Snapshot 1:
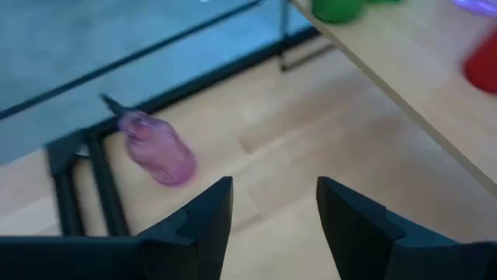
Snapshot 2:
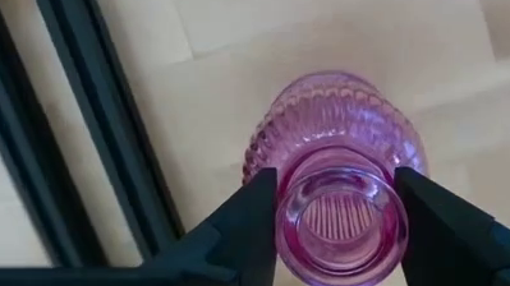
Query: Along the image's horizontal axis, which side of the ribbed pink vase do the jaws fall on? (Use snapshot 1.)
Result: right
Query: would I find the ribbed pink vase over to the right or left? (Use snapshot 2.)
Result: right
